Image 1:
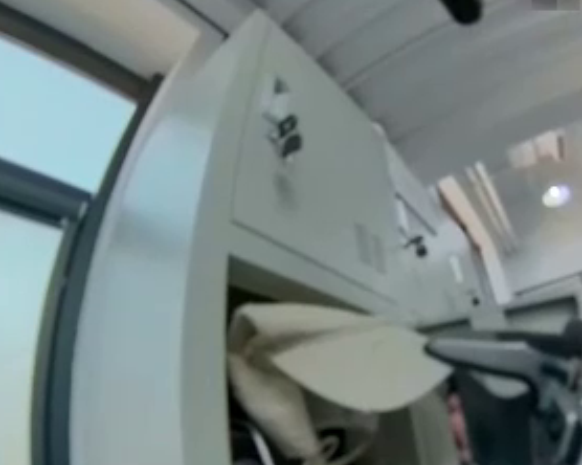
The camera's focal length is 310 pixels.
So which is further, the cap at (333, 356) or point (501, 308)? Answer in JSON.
{"value": "point (501, 308)"}

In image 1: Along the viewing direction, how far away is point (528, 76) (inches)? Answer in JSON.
{"value_in": 58.0}

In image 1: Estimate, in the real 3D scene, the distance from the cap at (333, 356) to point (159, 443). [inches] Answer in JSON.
{"value_in": 5.0}

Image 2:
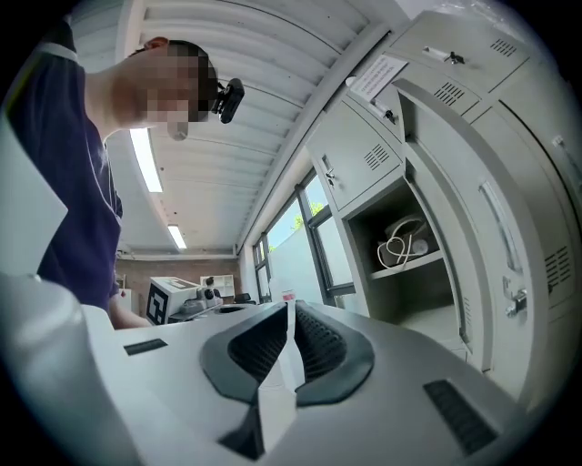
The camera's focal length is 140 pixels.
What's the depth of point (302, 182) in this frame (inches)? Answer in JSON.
{"value_in": 78.0}

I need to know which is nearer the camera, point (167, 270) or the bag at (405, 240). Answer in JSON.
{"value": "bag at (405, 240)"}

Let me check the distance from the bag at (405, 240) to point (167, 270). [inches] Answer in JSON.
{"value_in": 205.7}

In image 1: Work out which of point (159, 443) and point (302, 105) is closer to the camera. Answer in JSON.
{"value": "point (159, 443)"}

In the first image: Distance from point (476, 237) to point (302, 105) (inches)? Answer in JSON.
{"value_in": 232.3}

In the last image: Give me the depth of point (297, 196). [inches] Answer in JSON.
{"value_in": 79.1}

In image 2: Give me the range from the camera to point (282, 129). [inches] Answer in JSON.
{"value_in": 57.2}

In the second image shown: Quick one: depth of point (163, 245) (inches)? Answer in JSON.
{"value_in": 123.2}

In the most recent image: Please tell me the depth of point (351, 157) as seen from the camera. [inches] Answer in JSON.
{"value_in": 16.7}

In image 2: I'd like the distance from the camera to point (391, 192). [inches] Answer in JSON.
{"value_in": 13.5}

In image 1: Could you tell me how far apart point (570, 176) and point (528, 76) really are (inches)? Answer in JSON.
{"value_in": 187.5}

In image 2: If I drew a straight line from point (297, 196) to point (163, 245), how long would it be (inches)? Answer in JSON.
{"value_in": 159.0}

